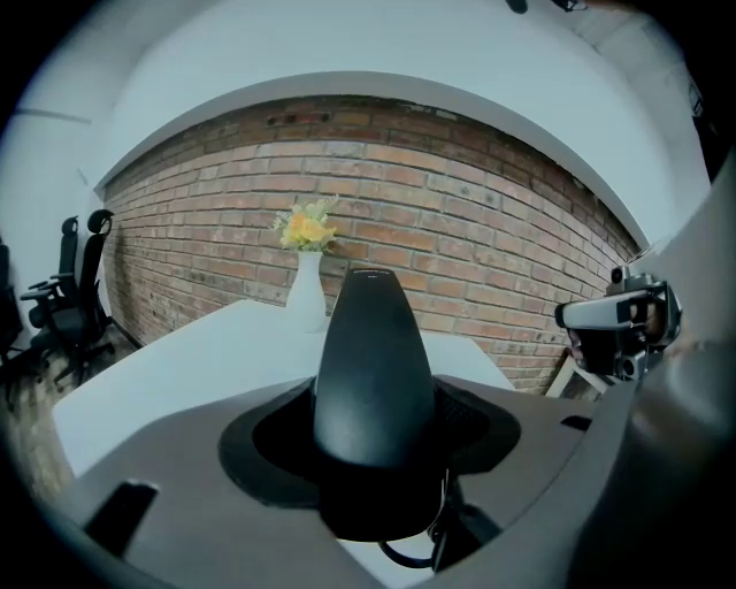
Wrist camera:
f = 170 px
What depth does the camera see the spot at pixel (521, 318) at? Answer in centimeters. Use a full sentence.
The distance from the camera to the spot at pixel (521, 318) is 49.6 centimeters.
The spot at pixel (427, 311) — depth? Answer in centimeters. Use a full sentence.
Looking through the camera, the spot at pixel (427, 311) is about 50.8 centimeters away.
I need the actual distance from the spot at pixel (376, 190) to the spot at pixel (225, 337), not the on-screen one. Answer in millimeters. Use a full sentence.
The distance separating the spot at pixel (376, 190) and the spot at pixel (225, 337) is roughly 524 millimeters.
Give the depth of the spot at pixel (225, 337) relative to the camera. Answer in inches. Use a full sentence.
The spot at pixel (225, 337) sits 12.4 inches from the camera.
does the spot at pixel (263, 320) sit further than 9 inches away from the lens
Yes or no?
Yes.
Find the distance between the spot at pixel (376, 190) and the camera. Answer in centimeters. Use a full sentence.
Relative to the camera, the spot at pixel (376, 190) sits at a depth of 43.4 centimeters.
